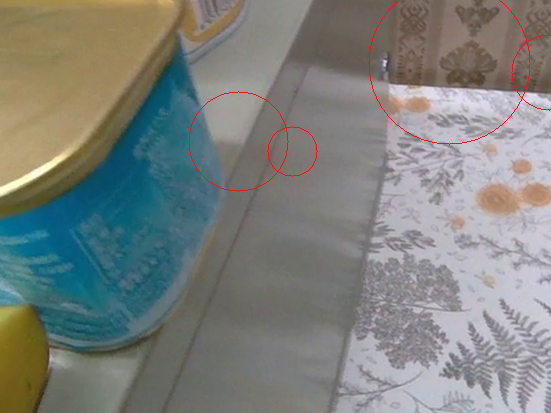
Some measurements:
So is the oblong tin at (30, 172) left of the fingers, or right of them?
left

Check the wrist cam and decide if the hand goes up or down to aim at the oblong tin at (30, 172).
up

